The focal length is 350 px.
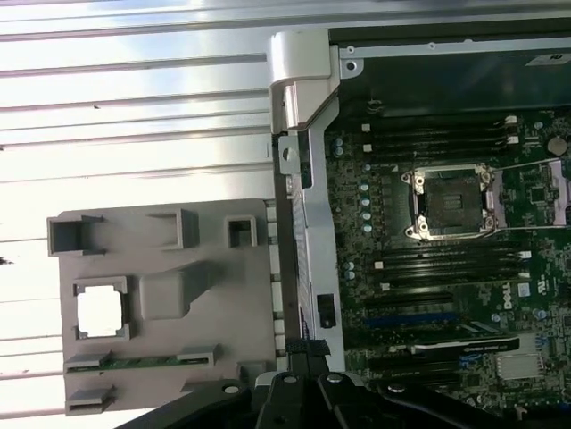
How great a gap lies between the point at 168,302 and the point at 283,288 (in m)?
0.15

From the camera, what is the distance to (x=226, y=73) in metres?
0.38

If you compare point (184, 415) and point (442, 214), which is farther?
point (442, 214)

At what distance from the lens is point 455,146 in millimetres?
363

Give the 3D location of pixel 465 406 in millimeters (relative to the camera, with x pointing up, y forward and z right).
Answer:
(-53, 99, 51)

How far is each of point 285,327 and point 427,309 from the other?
147mm

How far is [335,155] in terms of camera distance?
14.19 inches

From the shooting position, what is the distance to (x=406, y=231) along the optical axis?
35.9cm

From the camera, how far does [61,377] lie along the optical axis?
0.36 metres

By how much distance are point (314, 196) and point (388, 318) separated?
19.5 centimetres

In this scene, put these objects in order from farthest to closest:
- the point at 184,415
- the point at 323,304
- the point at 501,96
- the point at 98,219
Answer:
the point at 98,219 > the point at 501,96 > the point at 323,304 > the point at 184,415

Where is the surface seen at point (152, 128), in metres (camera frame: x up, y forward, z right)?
(0.097, 0.376, -0.143)

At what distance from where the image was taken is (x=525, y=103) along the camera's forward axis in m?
0.35

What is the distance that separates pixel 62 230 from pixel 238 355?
0.21 meters

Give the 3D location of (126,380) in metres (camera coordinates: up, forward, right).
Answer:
(-0.165, 0.359, -0.163)

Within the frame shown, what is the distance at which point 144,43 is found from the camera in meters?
0.38

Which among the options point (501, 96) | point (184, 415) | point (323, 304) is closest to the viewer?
point (184, 415)

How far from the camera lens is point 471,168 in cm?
36.3

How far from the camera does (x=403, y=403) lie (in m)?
0.10

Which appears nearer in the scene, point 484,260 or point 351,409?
point 351,409

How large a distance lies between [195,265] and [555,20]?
0.32m

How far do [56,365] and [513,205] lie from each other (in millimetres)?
505
